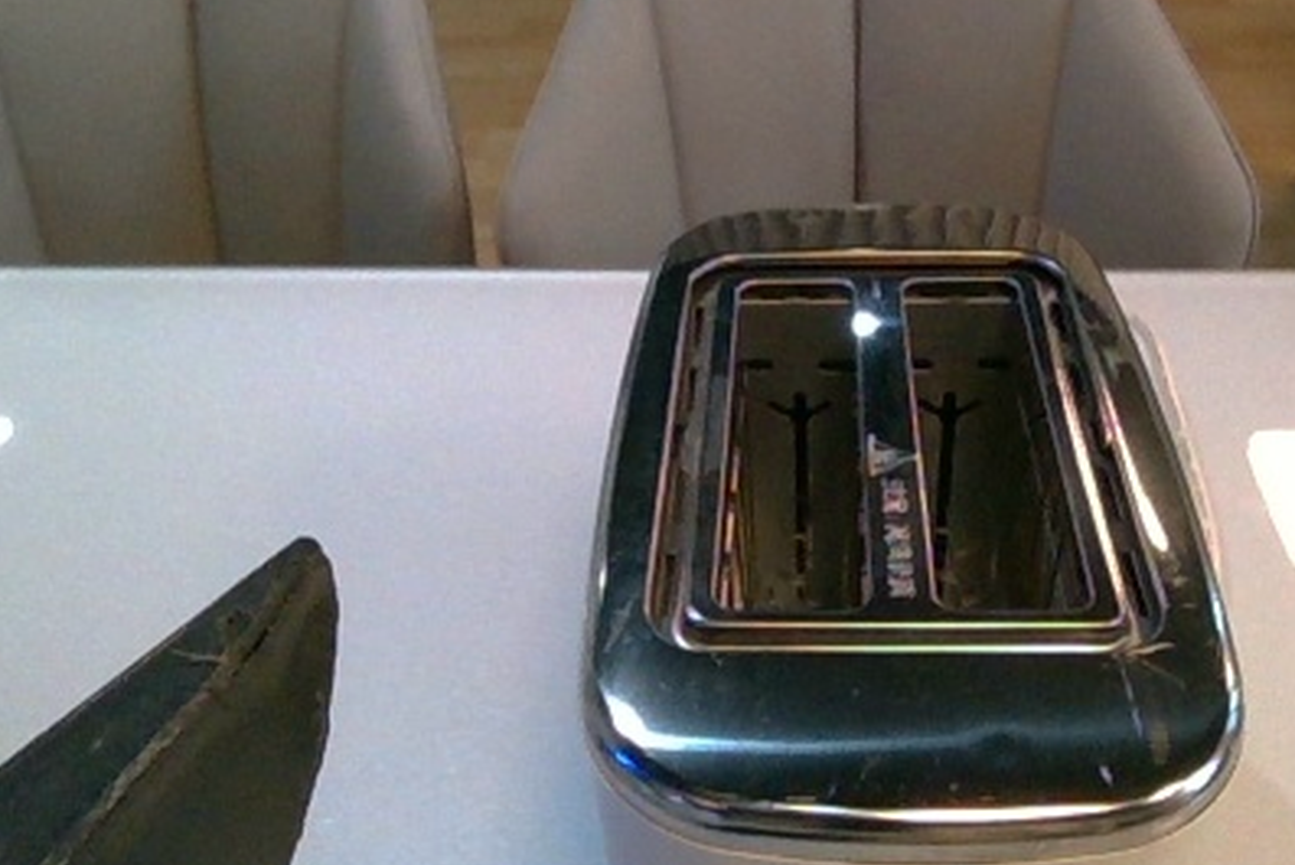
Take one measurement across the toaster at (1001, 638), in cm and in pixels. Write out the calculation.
Actual size ≈ 14.6 cm
Edges: (585, 638), (1228, 638)
Size in the image = 1228 - 585 = 643 px
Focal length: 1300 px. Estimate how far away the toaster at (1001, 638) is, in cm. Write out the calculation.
Depth = focal length × actual size / size in the image = 1300 × 14.6 / 643 = 29.5 cm
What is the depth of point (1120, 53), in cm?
86.0
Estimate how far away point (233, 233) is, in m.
0.998
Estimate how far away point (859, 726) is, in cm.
27.3
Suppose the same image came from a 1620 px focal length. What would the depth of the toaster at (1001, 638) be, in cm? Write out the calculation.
Depth = focal length × actual size / size in the image = 1620 × 14.6 / 643 = 36.8 cm
